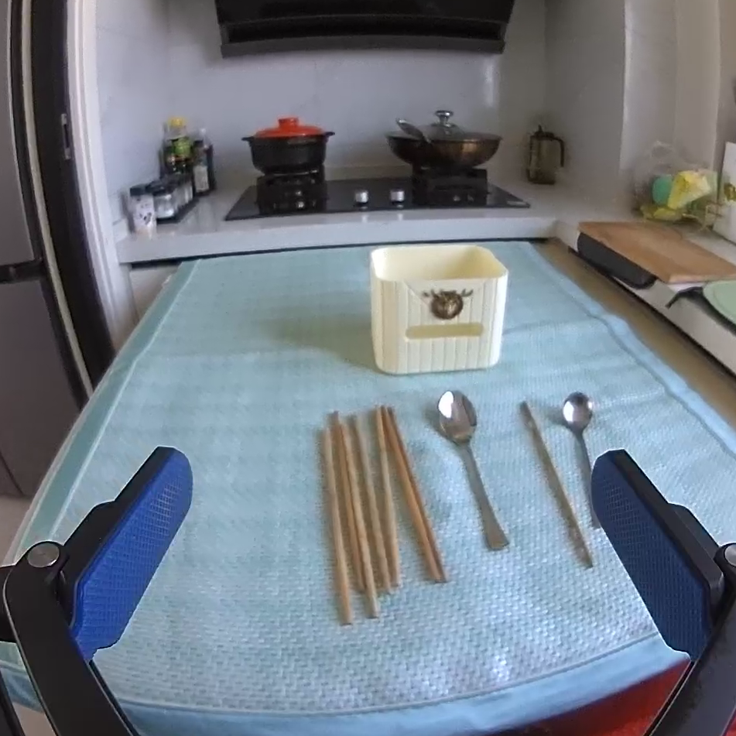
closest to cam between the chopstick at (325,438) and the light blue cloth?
light blue cloth
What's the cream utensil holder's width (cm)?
15.7
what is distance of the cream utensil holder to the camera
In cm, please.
53.9
